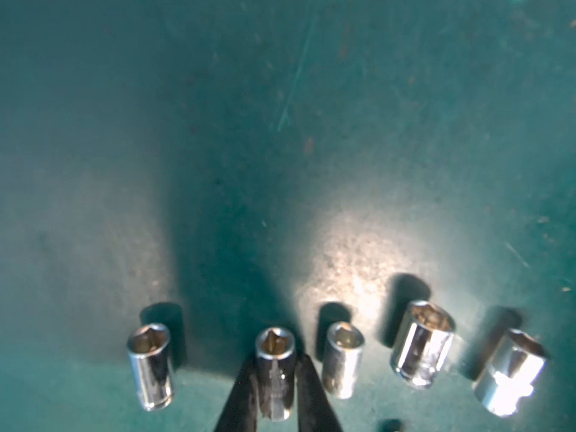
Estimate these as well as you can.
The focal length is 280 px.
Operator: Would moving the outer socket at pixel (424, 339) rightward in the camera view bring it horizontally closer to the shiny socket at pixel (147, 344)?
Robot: no
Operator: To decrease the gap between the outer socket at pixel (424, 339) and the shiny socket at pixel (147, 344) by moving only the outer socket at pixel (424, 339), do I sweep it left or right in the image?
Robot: left
